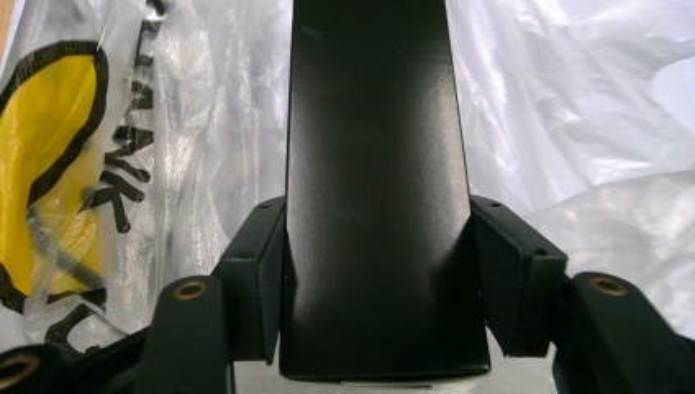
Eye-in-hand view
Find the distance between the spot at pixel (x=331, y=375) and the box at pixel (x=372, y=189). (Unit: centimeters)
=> Straight line: 4.4 cm.
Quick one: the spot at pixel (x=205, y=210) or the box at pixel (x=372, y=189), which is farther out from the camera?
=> the spot at pixel (x=205, y=210)
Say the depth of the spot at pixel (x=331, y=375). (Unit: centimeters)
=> 7.6 cm or so.
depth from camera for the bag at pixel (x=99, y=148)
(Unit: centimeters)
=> Roughly 15.1 cm from the viewpoint.
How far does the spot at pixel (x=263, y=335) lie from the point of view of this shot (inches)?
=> Looks like 2.8 in.
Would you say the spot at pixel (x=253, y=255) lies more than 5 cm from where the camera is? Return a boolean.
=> true
